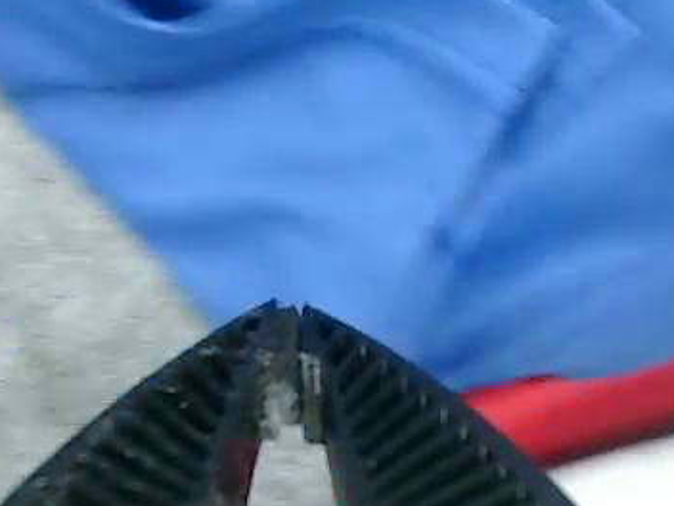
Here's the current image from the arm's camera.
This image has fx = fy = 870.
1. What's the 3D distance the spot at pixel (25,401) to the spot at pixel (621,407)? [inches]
Somewhere around 6 inches.
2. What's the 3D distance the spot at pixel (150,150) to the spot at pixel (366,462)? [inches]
Somewhere around 4 inches.
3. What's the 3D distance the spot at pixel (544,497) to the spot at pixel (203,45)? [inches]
Somewhere around 4 inches.
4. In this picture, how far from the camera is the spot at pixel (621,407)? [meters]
Approximately 0.21 meters.
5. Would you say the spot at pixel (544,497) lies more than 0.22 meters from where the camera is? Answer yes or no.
no
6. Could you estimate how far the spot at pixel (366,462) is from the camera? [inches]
The depth is 4 inches.
